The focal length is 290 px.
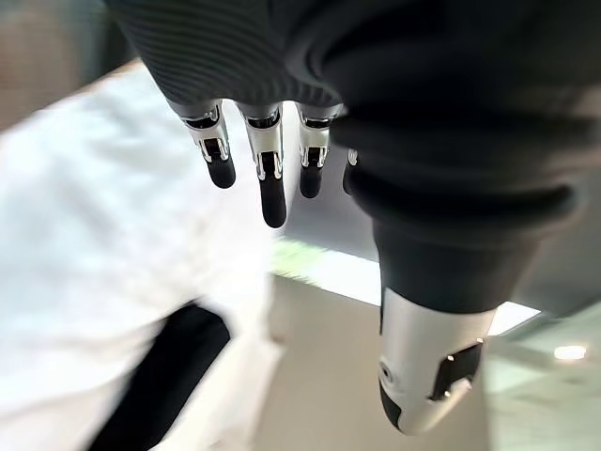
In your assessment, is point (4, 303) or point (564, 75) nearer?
point (564, 75)

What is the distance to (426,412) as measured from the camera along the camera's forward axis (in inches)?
4.15

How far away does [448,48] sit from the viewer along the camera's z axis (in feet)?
0.157

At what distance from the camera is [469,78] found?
50 mm

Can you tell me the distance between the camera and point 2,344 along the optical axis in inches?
9.24

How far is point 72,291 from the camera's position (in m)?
0.268

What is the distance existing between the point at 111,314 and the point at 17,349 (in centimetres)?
6.7

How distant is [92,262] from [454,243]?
32.8 centimetres

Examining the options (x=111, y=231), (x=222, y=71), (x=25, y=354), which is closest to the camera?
(x=222, y=71)

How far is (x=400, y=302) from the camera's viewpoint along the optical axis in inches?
3.24

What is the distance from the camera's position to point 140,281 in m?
0.294

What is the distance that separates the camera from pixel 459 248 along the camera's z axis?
0.209 ft

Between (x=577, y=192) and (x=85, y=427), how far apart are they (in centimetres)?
34.4

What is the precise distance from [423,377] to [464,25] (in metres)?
0.089

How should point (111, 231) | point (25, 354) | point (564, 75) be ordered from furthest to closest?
point (111, 231) > point (25, 354) > point (564, 75)

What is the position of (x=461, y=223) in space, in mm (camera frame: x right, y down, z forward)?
(32, -4, 61)

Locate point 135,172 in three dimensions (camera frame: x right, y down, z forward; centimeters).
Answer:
(-20.5, -8.5, 35.4)

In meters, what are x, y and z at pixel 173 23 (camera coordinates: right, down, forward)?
(-0.030, -0.050, 0.067)

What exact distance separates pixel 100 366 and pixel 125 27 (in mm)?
278

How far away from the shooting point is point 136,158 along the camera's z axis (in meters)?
0.366

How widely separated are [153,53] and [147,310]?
0.271 m

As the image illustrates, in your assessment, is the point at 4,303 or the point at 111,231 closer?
the point at 4,303

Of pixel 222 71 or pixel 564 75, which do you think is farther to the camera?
pixel 222 71
